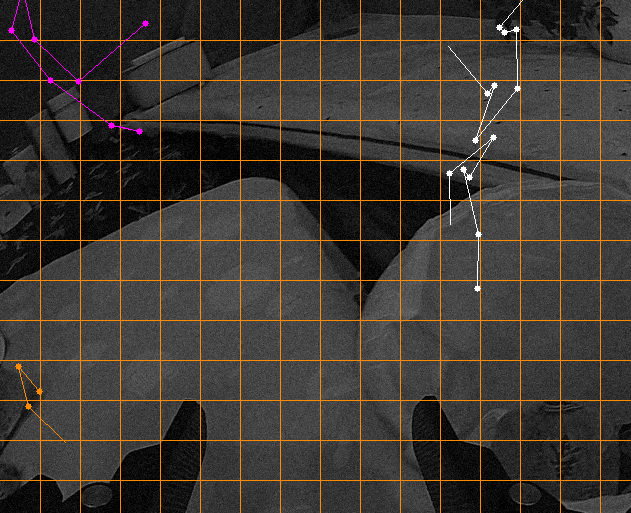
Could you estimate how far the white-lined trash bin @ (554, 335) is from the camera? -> 36.0 cm.
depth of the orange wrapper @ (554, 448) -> 26.4 cm.
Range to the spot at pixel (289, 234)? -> 38.9 cm.
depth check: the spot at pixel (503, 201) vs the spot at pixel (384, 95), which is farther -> The spot at pixel (384, 95).
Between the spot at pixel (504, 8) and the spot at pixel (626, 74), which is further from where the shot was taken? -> The spot at pixel (504, 8).
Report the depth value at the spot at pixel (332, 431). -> 21.5 cm.
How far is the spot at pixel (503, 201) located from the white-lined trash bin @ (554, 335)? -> 14.6 cm.
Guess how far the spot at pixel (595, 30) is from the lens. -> 48.6 cm.
